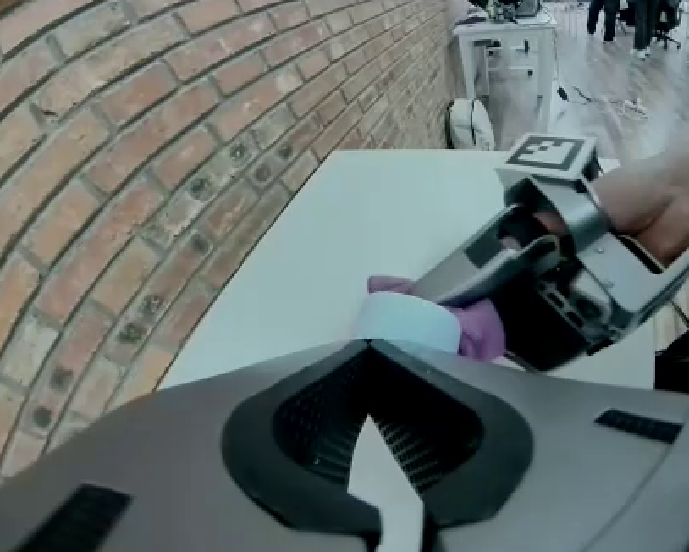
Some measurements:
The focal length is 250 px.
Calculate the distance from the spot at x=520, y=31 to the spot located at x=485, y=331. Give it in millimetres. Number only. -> 1736
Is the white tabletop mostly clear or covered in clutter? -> Mostly clear
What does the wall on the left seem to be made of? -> The wall seems to be made of bricks with mortar between them.
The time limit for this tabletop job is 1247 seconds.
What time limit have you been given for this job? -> The time limit for this job is 1247 seconds.
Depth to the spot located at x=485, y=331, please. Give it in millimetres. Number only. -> 148
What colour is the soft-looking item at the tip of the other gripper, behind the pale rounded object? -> Purple
